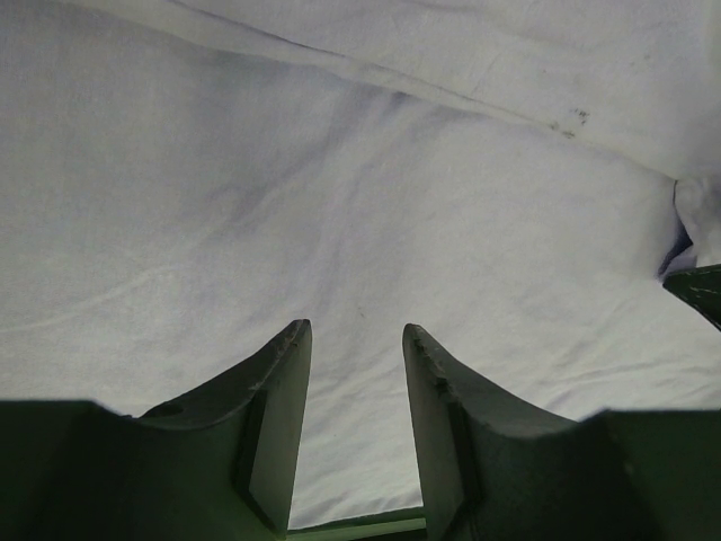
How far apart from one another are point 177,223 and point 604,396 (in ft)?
1.151

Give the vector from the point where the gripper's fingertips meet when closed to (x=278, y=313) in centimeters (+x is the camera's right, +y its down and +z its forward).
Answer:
(-3.8, 0.0, 6.1)

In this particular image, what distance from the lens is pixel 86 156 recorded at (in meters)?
0.154

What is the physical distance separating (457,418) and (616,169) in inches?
9.57

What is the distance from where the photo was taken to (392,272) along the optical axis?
8.86 inches

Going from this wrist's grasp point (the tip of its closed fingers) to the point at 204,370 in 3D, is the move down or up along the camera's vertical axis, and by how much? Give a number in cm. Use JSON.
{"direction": "down", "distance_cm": 2.6}

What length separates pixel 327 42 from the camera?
0.168m

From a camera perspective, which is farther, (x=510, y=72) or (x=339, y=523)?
(x=339, y=523)

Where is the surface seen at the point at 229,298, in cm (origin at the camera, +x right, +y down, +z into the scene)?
(-6.0, 1.1, 19.7)

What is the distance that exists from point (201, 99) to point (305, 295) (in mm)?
96

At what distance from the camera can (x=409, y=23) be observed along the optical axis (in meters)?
0.176

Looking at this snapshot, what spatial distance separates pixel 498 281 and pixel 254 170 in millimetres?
153

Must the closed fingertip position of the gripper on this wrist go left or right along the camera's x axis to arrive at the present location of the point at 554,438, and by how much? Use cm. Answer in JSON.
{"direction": "right", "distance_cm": 1.9}

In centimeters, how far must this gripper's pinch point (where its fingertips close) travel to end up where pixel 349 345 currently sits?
8.7

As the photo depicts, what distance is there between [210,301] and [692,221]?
320mm

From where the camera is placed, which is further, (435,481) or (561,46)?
(561,46)

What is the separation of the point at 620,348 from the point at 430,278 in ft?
0.656

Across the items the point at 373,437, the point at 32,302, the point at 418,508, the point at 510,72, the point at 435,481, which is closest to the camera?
the point at 435,481

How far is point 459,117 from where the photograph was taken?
203 millimetres

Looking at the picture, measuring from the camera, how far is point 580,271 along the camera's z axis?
28.0cm

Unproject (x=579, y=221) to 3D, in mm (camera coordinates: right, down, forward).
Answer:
(130, -32, 261)

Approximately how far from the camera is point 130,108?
0.153m

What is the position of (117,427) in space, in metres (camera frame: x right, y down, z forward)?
(-0.023, 0.014, 0.041)

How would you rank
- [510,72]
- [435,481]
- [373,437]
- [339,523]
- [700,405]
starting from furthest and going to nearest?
1. [700,405]
2. [339,523]
3. [373,437]
4. [510,72]
5. [435,481]

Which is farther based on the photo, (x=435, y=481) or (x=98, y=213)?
(x=98, y=213)

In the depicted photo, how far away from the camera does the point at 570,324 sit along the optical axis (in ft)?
0.984

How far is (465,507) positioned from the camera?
0.062m
